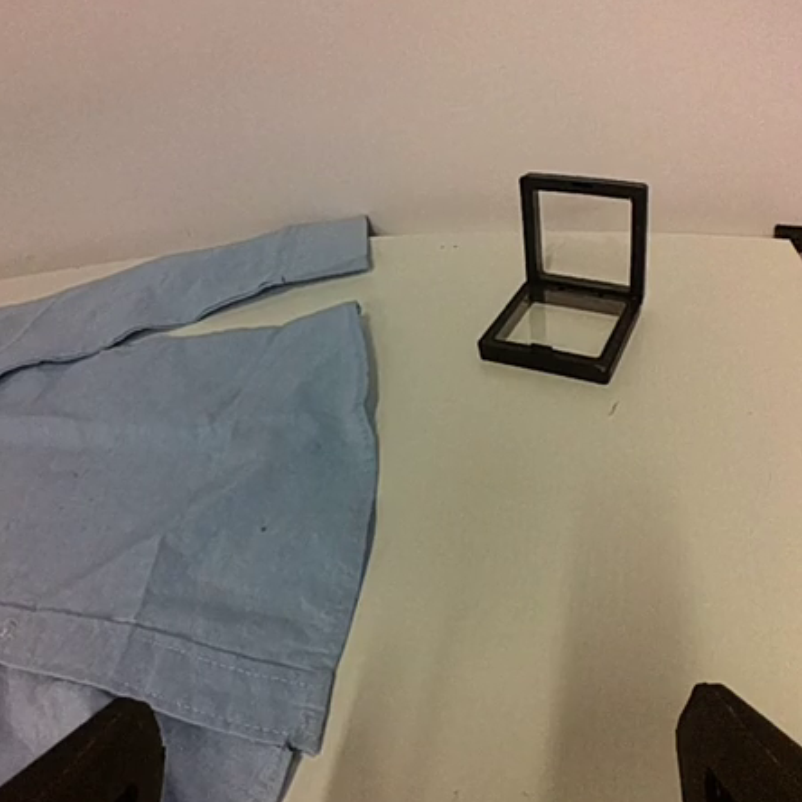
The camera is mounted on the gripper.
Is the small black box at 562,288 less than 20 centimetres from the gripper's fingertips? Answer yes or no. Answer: no
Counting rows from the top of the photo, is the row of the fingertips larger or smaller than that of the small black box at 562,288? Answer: larger
